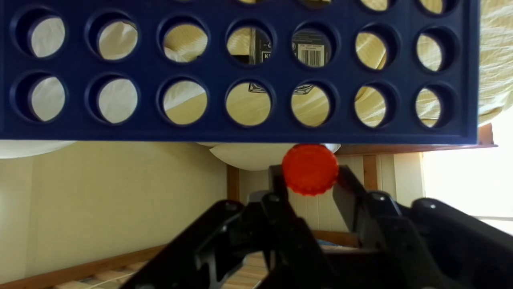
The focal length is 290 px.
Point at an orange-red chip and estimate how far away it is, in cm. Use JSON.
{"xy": [309, 163], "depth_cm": 16.1}
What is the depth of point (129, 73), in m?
0.16
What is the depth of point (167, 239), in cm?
169.8
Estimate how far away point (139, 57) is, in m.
0.16
